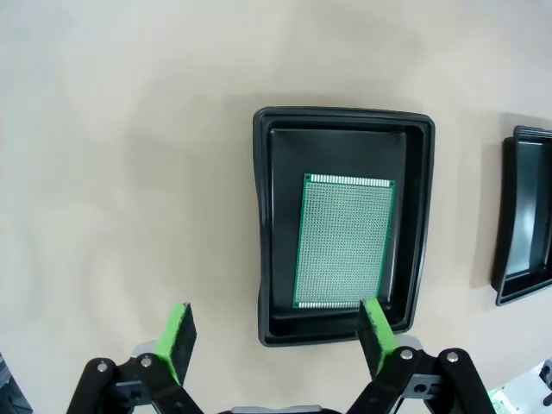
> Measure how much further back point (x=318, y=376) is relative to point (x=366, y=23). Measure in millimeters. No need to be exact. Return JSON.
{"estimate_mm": 69}
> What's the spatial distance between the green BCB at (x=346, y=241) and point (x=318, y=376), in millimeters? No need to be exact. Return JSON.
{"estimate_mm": 153}
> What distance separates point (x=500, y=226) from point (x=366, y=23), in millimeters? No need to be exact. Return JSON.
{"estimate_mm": 247}
